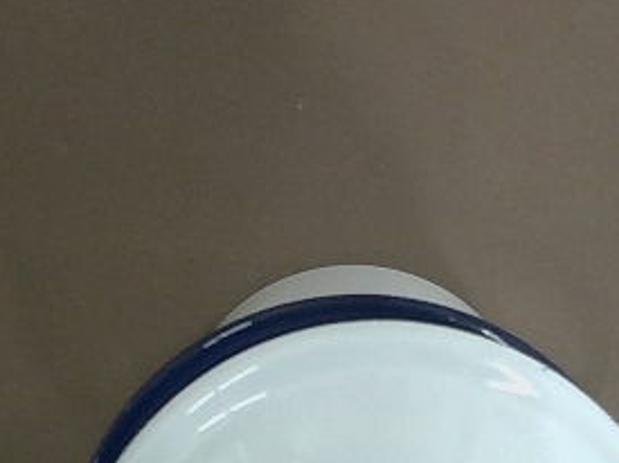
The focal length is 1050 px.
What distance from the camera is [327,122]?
28.5cm

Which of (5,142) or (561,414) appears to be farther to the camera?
(5,142)

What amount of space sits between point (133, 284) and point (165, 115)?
4.7 cm

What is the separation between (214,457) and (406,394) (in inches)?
1.17

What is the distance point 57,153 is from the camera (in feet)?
0.94

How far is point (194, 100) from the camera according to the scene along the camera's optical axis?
28.6 cm

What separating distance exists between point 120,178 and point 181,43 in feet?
0.13

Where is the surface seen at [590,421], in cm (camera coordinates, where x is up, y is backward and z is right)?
(-2.9, -16.1, 4.3)

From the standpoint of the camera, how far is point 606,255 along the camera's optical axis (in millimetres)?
286

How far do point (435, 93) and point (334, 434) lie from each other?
0.490ft

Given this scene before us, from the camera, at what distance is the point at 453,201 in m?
0.29

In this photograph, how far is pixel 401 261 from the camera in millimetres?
288

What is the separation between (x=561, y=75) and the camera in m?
0.28

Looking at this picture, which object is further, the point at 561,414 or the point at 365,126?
the point at 365,126

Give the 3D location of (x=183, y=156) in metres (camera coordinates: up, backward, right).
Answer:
(0.021, -0.287, -0.035)

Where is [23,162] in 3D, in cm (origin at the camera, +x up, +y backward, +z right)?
(1.9, -28.8, -7.9)

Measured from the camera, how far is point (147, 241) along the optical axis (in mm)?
290

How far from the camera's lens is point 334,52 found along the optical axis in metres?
0.28

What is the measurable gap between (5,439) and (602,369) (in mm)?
167

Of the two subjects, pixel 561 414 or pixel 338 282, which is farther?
pixel 338 282
